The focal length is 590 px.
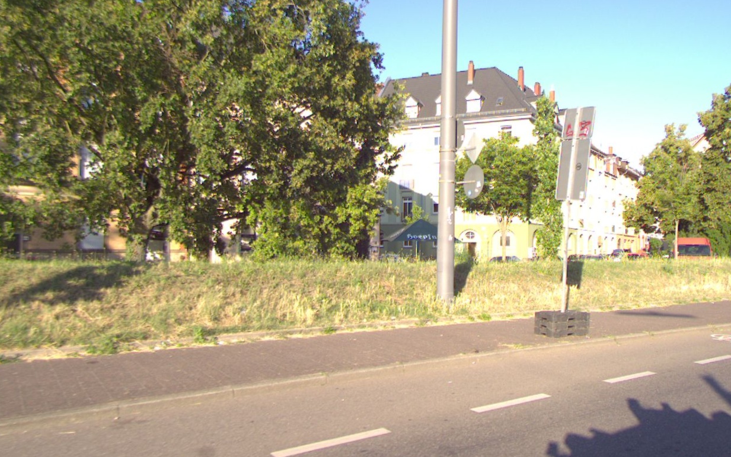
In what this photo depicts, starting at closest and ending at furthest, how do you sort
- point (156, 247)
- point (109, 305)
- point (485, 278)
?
point (109, 305) → point (485, 278) → point (156, 247)

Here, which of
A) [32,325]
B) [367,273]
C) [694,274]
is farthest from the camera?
[694,274]

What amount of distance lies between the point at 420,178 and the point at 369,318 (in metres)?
51.2

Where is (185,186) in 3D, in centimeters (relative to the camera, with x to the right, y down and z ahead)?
(-540, -122, 1812)

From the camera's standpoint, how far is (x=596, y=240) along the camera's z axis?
7198 cm

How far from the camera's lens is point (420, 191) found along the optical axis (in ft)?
197

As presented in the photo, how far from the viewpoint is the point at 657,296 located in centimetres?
1399

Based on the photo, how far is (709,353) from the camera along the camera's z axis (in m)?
7.90

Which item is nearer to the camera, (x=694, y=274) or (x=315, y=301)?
(x=315, y=301)

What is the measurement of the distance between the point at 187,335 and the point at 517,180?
2523 centimetres

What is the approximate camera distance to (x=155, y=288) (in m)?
8.94

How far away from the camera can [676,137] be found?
51.2 meters

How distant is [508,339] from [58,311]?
19.7 feet

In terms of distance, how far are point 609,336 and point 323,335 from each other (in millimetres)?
4311

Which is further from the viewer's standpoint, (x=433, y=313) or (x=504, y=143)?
(x=504, y=143)

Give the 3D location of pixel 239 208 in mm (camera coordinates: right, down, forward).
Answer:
(-4255, -655, 20346)

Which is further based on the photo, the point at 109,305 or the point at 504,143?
the point at 504,143

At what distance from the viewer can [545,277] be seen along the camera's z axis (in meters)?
13.7

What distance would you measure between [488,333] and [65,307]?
584cm

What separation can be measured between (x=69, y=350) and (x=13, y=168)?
34.9 ft

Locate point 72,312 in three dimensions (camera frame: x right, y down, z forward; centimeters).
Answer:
(-380, 106, 782)

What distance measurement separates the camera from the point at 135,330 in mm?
7607

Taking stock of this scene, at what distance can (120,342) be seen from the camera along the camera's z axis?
24.1 ft
